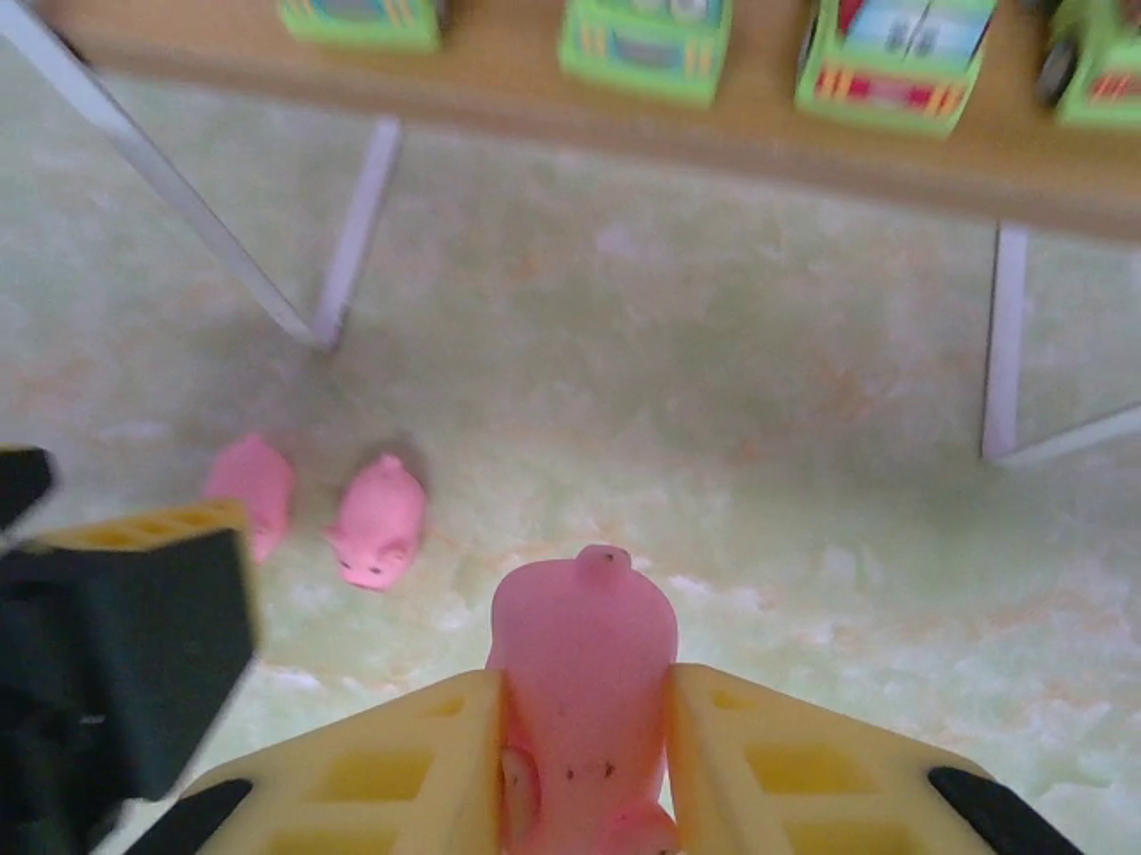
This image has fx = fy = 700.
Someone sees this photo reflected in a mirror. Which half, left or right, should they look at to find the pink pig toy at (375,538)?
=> Right.
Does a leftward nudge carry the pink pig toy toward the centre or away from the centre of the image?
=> Away from the centre.
